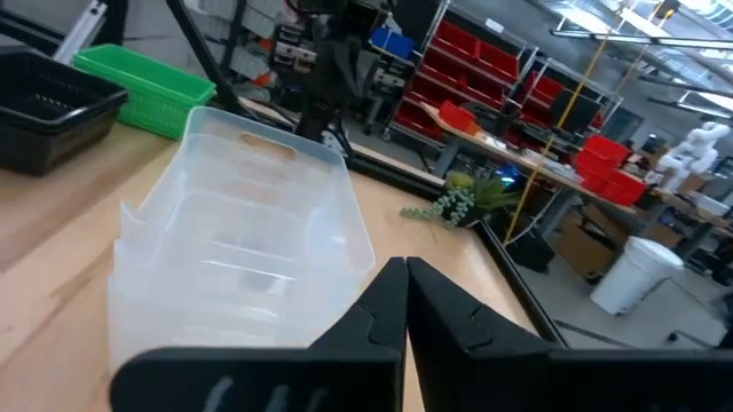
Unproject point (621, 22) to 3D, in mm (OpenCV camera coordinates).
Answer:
(2843, -2071, 4103)

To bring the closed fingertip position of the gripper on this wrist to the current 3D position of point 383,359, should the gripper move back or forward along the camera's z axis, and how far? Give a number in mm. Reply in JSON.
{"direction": "back", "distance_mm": 75}

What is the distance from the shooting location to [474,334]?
6.2 centimetres

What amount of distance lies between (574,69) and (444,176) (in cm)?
279.7

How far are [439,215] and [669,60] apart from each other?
5.14 metres

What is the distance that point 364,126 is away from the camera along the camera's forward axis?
4101mm

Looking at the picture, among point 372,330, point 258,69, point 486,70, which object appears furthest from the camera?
point 486,70

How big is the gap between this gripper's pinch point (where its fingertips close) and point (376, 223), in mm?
446

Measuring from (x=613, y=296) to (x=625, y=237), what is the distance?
60.2 centimetres

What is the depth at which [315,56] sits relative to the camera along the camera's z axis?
1.448 feet

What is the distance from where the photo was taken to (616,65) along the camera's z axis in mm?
4332

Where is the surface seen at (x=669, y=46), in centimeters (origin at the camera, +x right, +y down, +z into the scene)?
(332.9, -177.5, 404.4)

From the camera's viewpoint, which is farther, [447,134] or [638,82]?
[638,82]

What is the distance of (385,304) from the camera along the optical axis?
0.07 m

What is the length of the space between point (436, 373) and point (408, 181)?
0.67m

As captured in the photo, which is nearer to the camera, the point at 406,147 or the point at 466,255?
the point at 466,255

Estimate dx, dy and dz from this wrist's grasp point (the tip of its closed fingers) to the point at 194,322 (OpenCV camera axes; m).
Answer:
(-0.104, 0.043, 0.090)

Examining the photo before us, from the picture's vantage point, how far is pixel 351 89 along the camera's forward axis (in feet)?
1.35

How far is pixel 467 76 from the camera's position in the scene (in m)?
4.03

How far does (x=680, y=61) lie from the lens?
164.35 inches

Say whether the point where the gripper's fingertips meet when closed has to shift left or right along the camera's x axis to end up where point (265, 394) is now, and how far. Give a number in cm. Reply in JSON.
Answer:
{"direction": "left", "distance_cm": 2.0}

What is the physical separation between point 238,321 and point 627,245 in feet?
10.39

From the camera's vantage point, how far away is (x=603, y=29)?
4193mm

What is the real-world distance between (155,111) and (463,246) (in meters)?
0.49

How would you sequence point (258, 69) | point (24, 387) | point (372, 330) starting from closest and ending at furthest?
point (372, 330)
point (24, 387)
point (258, 69)

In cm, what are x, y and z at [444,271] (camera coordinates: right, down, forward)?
(10.9, 9.0, 51.8)

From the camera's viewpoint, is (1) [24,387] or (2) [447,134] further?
(2) [447,134]
